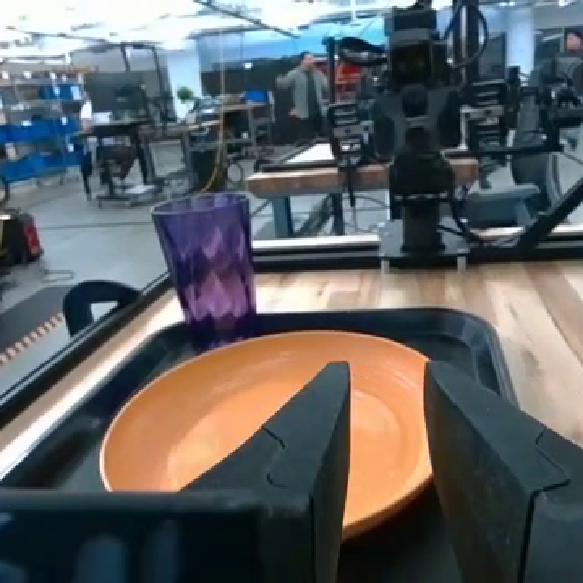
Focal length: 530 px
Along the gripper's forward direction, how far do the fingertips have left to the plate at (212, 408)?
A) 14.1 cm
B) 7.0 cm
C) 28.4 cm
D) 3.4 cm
C) 28.4 cm
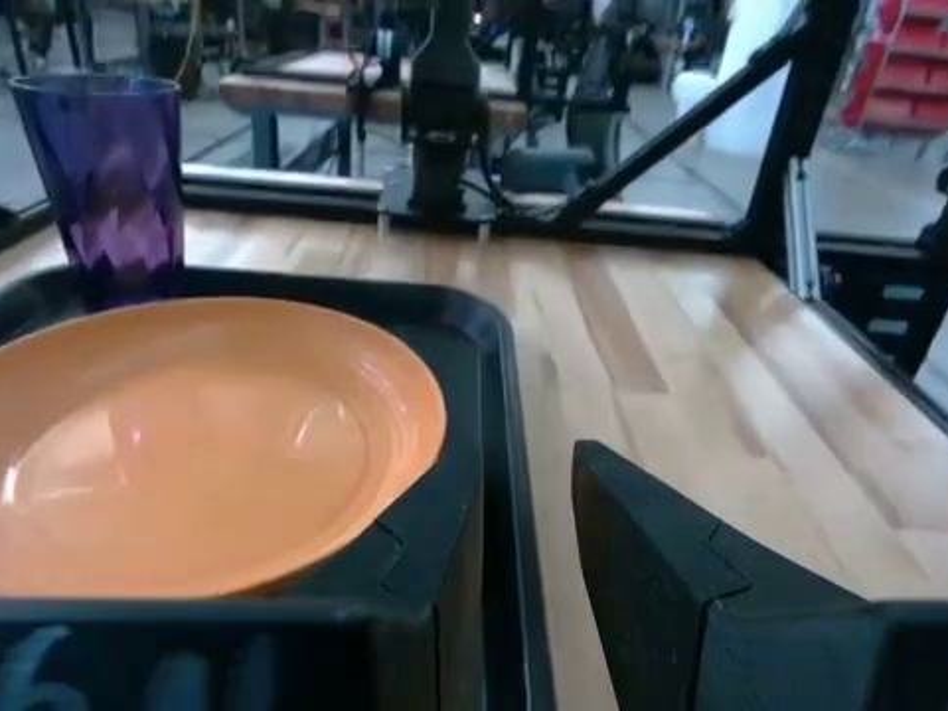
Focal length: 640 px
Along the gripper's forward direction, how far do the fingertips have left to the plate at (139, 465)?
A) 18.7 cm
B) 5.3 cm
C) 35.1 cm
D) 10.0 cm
A) 18.7 cm
